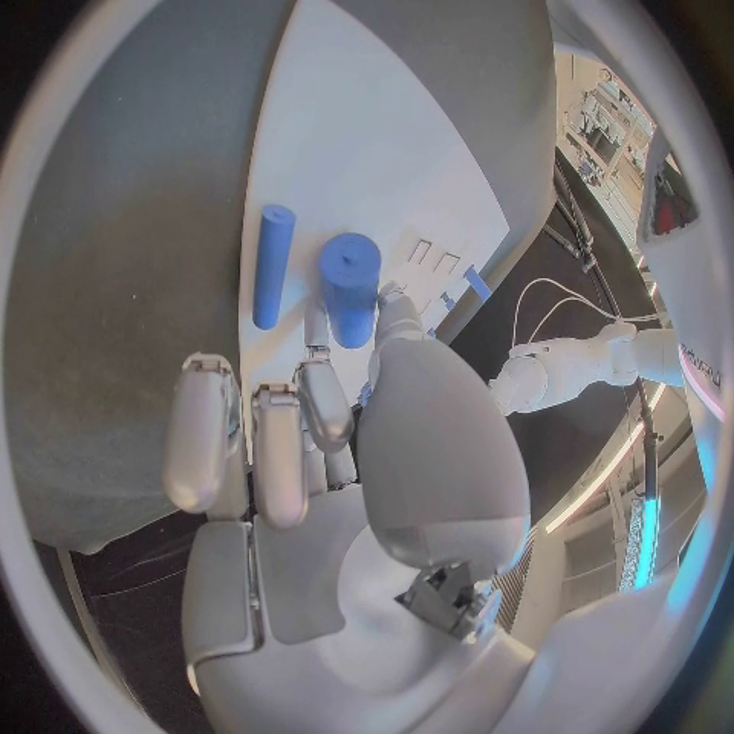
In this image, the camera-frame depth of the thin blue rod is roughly 79 mm.
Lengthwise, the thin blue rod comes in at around 49 mm.
